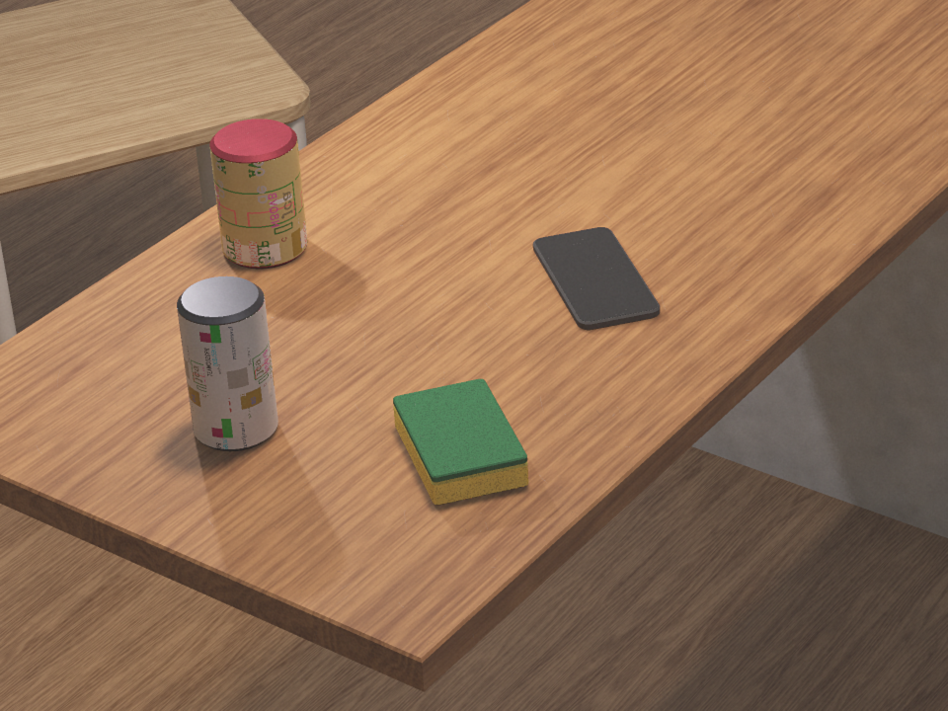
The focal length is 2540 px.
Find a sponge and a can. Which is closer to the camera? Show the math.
Sponge: pixel (460, 441), depth ≈ 189.7 cm
Can: pixel (259, 193), depth ≈ 213.2 cm
Comparison: 189.7 < 213.2
Answer: sponge
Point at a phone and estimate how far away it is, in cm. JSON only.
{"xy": [595, 278], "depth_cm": 212.0}
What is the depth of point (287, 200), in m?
2.15
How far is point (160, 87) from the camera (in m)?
3.02
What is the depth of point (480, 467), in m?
1.87
